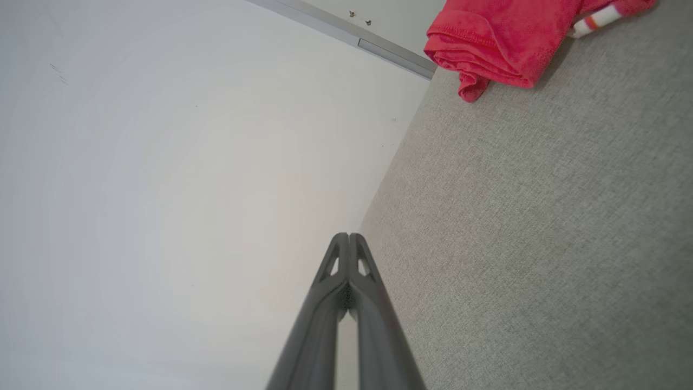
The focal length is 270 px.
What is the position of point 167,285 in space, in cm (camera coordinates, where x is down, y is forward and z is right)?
(21.7, 62.3, -42.6)

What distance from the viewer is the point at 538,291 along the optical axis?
0.14m

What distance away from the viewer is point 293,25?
46.4 centimetres

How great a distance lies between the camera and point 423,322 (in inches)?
8.39

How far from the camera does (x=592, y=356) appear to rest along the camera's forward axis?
111 millimetres

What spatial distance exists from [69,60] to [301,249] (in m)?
0.56

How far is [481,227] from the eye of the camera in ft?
0.61

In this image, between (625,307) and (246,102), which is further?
(246,102)

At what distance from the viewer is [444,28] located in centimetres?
21.7

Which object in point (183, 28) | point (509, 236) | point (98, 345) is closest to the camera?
point (509, 236)

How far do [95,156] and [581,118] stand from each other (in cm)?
71.5

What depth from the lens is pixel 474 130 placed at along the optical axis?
0.22 meters

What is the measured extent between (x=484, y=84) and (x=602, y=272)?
0.17 meters

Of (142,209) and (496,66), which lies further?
(142,209)

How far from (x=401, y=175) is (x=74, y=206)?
2.189 ft

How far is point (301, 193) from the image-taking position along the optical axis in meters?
0.59

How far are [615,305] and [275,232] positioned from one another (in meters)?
0.57

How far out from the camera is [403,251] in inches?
10.60

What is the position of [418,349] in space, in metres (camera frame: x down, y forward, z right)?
(0.123, 0.209, 0.057)

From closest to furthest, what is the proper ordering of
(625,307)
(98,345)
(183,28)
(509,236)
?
(625,307) < (509,236) < (183,28) < (98,345)

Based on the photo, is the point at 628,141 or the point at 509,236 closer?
the point at 628,141

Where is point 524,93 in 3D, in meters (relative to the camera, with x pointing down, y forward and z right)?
(-0.071, 0.182, 0.125)

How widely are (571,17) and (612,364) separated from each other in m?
0.18
